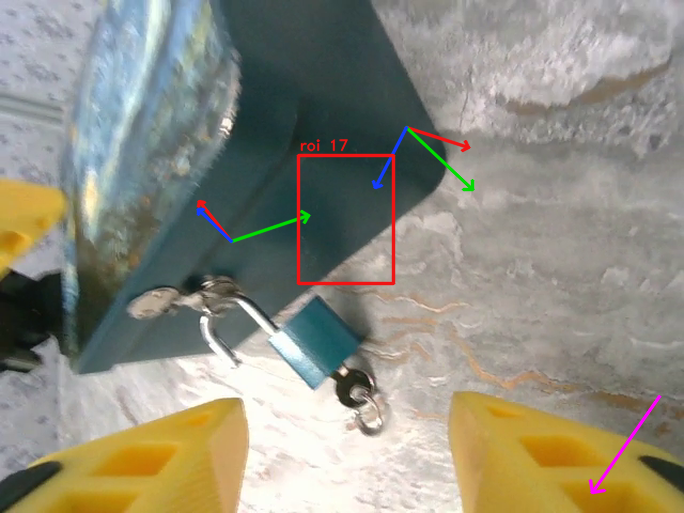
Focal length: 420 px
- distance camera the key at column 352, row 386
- 14.9cm.
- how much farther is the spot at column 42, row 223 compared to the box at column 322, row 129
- 9.8cm.
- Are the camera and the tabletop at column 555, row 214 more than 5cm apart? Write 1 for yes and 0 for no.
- 1
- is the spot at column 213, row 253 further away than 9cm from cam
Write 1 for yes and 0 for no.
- 1
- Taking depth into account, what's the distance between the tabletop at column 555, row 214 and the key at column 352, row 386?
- 8.8cm.
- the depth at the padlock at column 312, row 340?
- 14.2cm.
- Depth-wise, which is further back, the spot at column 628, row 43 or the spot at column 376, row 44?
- The spot at column 376, row 44.
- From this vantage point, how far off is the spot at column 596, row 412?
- 9.6cm.
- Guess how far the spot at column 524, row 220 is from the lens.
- 11.1cm.
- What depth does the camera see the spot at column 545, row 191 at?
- 10.7cm.
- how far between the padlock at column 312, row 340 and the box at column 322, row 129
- 7.6cm.
